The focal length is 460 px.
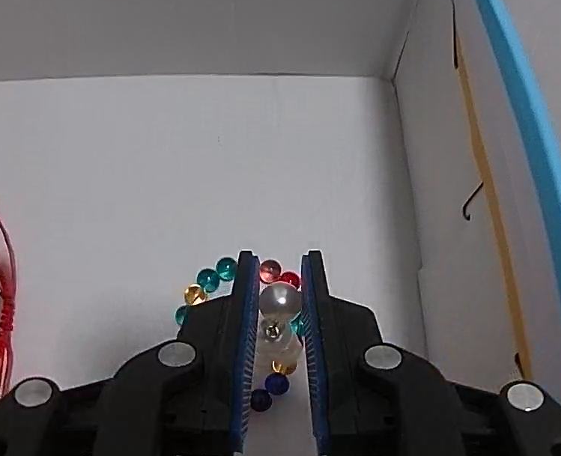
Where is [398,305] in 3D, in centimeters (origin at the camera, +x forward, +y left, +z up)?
(20.4, -5.3, -3.6)

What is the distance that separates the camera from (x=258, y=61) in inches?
9.44

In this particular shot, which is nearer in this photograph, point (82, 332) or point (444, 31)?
point (444, 31)

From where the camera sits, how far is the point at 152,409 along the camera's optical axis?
0.070m

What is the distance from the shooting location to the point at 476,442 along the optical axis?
0.231ft

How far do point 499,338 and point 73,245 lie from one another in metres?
0.189

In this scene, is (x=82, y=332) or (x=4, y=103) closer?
(x=82, y=332)

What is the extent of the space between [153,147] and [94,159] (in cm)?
3.3

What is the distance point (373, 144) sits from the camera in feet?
0.771

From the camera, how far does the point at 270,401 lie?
0.185 meters

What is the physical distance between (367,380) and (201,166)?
16.8 centimetres

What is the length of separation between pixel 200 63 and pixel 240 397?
20.5 centimetres

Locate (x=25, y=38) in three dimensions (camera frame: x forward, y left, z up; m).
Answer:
(0.215, 0.144, 0.101)

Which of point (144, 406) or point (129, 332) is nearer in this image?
point (144, 406)

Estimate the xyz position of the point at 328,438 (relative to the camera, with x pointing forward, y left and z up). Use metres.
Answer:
(0.074, -0.008, -0.037)

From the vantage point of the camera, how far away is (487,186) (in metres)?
0.137

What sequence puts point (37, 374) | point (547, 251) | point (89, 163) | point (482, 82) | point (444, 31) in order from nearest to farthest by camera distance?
point (547, 251) → point (482, 82) → point (444, 31) → point (37, 374) → point (89, 163)

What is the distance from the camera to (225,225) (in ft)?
0.715

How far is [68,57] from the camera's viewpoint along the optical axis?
0.757 ft

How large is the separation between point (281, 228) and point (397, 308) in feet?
0.215

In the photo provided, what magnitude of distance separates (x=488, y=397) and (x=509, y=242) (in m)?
0.061

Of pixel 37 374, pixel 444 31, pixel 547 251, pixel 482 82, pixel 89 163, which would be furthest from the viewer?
pixel 89 163

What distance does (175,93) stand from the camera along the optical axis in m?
0.245
